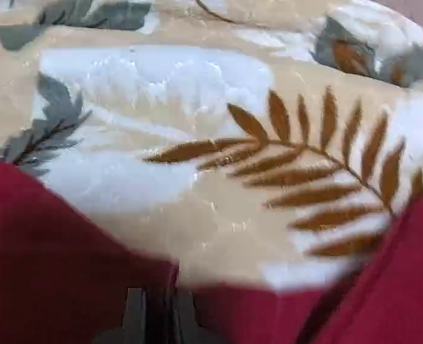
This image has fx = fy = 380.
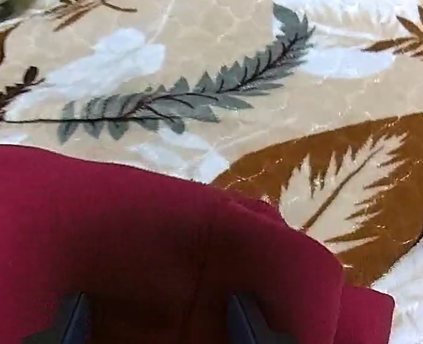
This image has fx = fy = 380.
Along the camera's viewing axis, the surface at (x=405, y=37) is 10.5 in out.
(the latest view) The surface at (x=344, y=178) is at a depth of 8.0 in.
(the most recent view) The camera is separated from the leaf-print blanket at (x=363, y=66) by 10.0 in.
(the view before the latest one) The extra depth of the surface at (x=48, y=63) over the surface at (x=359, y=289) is 2.1 in.
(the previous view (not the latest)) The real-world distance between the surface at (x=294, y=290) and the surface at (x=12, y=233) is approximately 4.7 in.
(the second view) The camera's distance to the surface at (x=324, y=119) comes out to 9.0 in.
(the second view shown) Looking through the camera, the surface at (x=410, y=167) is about 7.9 in away.
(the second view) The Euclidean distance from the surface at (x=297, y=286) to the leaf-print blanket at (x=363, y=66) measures 8.0 in.
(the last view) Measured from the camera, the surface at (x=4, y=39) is 13.1 in away.
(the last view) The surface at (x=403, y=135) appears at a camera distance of 8.5 in.
